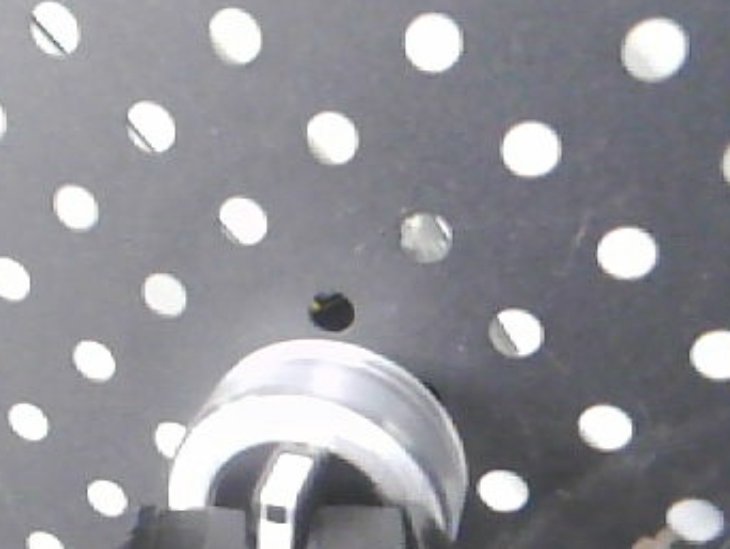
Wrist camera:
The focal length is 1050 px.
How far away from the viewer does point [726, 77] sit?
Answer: 13.1 centimetres
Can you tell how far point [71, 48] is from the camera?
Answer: 14.3 centimetres
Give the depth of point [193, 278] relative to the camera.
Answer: 15.3 centimetres
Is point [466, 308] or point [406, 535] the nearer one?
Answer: point [406, 535]
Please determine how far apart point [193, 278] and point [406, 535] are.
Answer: 6.2 centimetres
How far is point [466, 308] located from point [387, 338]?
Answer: 1.2 centimetres
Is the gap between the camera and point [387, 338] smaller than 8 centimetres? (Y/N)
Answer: N
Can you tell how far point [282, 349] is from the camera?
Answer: 14.1 centimetres
